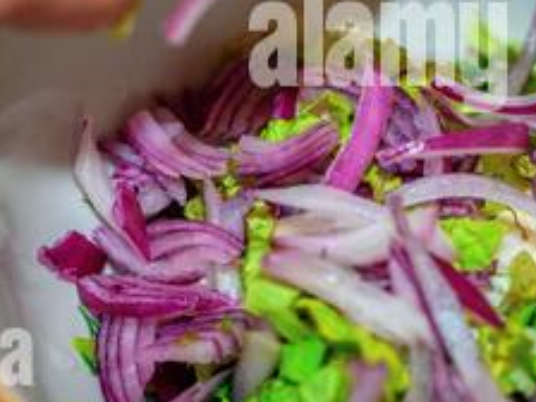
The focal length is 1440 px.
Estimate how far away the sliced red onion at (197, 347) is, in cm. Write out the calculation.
Edges: (147, 353), (237, 343)
Physical size: about 2.1 cm
Apparent size = sqrt((237 - 147)^2 + (353 - 343)^2) = 91 px
Depth = focal length * physical size / apparent size = 1440 * 2.1 / 91 = 33.2 cm
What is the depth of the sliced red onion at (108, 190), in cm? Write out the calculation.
Edges: (80, 133), (147, 255)
Physical size: about 3.5 cm
Apparent size = sqrt((147 - 80)^2 + (255 - 133)^2) = 139 px
Depth = focal length * physical size / apparent size = 1440 * 3.5 / 139 = 36.3 cm
